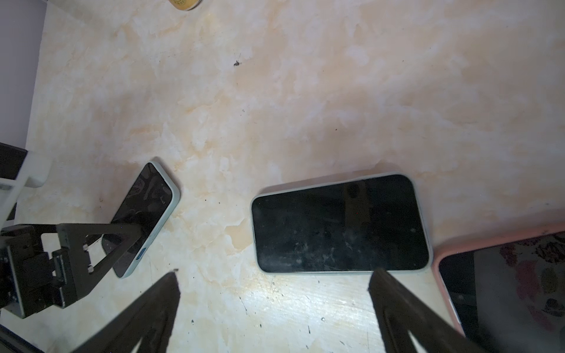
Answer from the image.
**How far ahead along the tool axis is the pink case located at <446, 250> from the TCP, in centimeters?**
4.3 cm.

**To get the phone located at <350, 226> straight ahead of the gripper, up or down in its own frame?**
Down.

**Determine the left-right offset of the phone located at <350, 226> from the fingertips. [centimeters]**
Right: 6.7 cm.

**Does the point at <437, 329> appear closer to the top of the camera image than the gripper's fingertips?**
No.

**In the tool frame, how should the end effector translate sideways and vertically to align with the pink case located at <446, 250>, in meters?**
Right: 0.130 m, down: 0.031 m.

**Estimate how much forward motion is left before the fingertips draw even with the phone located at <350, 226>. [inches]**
2.7 in.

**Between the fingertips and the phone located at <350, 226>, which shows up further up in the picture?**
The phone located at <350, 226>.

